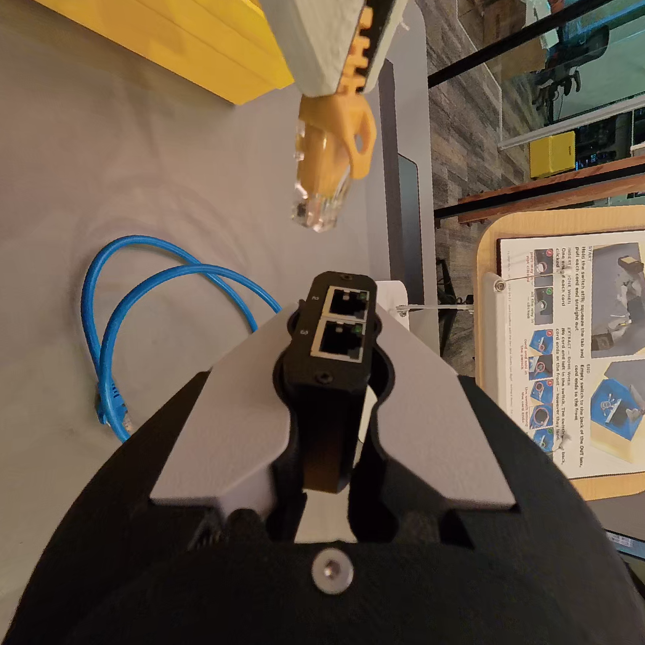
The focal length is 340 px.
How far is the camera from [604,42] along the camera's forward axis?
4181 mm

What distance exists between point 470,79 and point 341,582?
3.753 m

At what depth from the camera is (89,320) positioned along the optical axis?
0.715 feet

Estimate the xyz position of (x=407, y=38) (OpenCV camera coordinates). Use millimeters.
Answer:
(143, -471, 588)

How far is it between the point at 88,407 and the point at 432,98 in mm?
2791

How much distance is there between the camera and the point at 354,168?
7.3 cm

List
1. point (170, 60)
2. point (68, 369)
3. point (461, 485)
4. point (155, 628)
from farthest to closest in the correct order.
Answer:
point (170, 60)
point (68, 369)
point (461, 485)
point (155, 628)

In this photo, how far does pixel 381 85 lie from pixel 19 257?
0.518 meters

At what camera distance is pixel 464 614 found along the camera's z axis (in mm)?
43

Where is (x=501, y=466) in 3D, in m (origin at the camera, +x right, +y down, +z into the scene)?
(0.037, 0.030, 0.067)

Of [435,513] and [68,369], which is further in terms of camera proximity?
[68,369]

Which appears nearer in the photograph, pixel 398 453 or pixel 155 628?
pixel 155 628

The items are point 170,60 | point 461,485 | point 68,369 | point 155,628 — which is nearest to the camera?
point 155,628

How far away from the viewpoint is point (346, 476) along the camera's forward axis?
100mm

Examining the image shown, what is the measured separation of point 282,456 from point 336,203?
0.189 ft

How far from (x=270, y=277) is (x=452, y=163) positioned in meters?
2.746

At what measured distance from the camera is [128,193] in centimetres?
25.1

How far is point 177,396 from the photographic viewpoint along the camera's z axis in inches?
3.38

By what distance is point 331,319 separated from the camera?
0.315 ft

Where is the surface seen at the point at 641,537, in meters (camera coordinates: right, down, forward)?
(4.283, 2.889, 4.285)

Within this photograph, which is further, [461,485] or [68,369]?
[68,369]

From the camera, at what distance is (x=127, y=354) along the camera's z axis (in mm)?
246

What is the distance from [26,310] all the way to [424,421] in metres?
0.239
